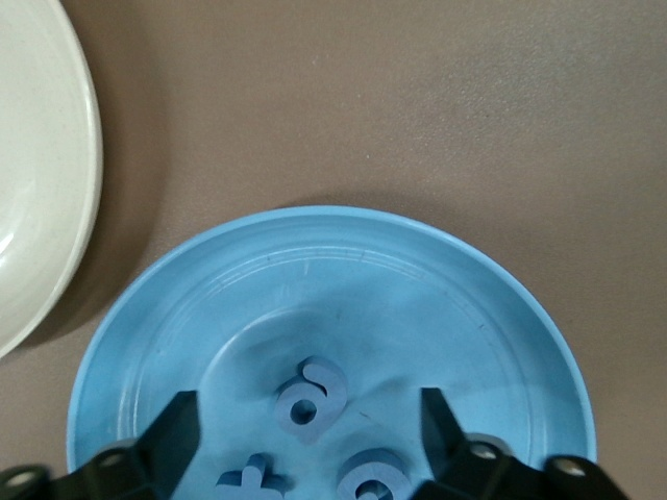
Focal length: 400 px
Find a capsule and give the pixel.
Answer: not in view
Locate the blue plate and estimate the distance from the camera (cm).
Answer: (500, 314), 15.1cm
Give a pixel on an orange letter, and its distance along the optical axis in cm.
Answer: not in frame
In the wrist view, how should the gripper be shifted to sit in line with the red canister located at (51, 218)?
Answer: not visible
